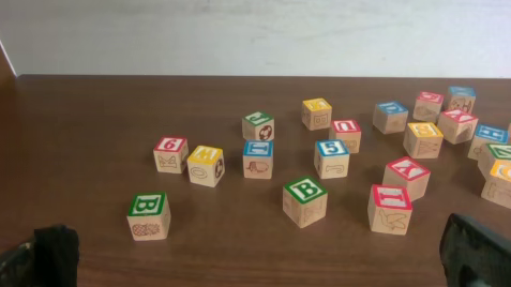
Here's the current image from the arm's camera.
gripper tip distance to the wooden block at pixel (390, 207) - 24.0 centimetres
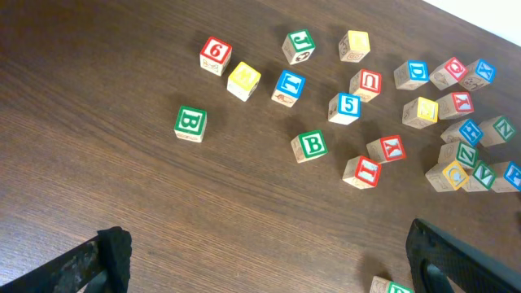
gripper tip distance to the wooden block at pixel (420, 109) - 35.1 centimetres
